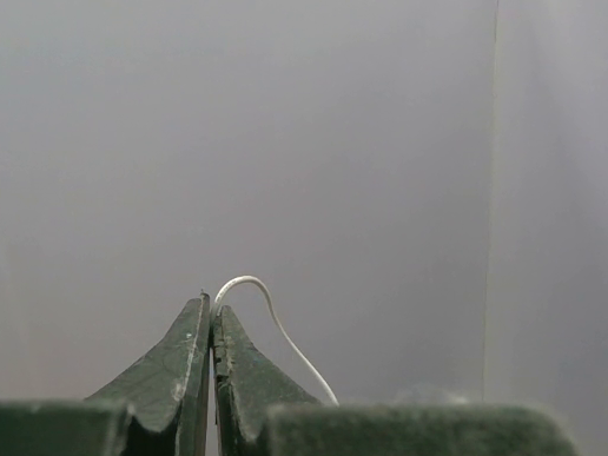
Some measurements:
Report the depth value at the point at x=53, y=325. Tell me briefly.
The estimated depth of the point at x=53, y=325 from the camera is 656 mm.
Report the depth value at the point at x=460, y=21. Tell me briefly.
The estimated depth of the point at x=460, y=21 from the camera is 859 mm.
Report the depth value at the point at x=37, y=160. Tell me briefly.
The estimated depth of the point at x=37, y=160 from the camera is 602 mm.
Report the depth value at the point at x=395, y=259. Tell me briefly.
The estimated depth of the point at x=395, y=259 from the camera is 917 mm.
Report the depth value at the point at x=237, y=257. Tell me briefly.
The estimated depth of the point at x=237, y=257 from the camera is 770 mm.
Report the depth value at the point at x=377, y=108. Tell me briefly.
The estimated depth of the point at x=377, y=108 from the camera is 825 mm.
